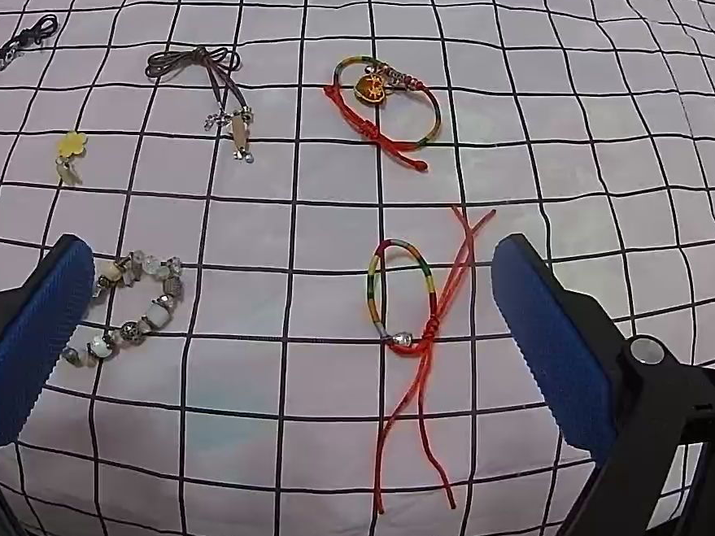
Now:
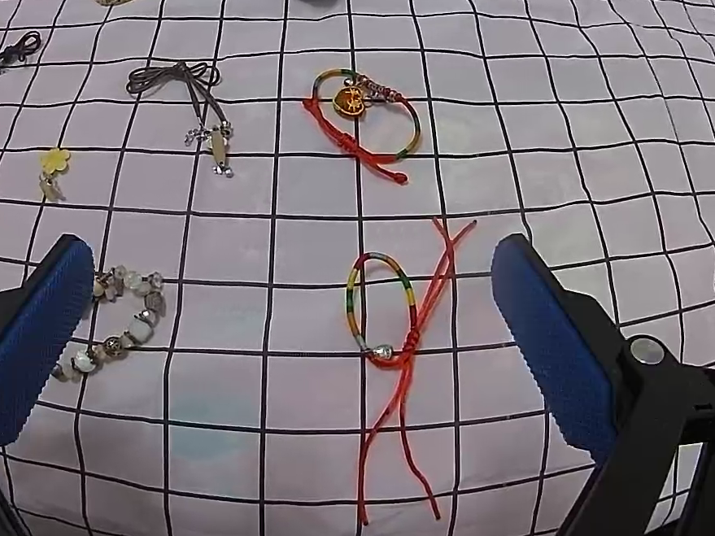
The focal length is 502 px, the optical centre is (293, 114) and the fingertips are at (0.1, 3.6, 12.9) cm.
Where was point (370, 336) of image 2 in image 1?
[390, 323]
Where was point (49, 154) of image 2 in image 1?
[65, 137]
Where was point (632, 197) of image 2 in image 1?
[647, 190]
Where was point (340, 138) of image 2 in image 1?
[361, 125]
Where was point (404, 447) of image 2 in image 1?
[422, 435]
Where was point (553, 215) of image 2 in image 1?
[570, 206]
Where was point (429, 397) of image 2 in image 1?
[447, 385]
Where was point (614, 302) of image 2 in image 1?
[629, 293]
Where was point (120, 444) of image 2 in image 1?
[136, 431]
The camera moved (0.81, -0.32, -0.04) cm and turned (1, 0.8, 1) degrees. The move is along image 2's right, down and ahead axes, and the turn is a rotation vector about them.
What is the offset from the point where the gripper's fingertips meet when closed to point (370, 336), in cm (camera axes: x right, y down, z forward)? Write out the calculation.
Same point in image 1: (390, 323)
Lens distortion: too large to triangulate
Depth ≈ 22.9 cm
Right of the camera ≈ 3.8 cm
Down from the camera ≈ 11.0 cm
From the fingertips = (right, down, depth) - fingertips = (3.8, 11.0, 22.9) - (0.1, 3.6, 12.9) = (3.7, 7.4, 10.0) cm
Would closing now pinch that exact spot? no
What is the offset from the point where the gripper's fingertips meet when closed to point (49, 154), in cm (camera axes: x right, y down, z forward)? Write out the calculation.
Same point in image 1: (65, 137)
Lens distortion: too large to triangulate
Depth ≈ 29.5 cm
Right of the camera ≈ -15.7 cm
Down from the camera ≈ 2.6 cm
From the fingertips = (right, down, depth) - fingertips = (-15.7, 2.6, 29.5) - (0.1, 3.6, 12.9) = (-15.8, -1.0, 16.6) cm
Would closing now pinch that exact spot? no
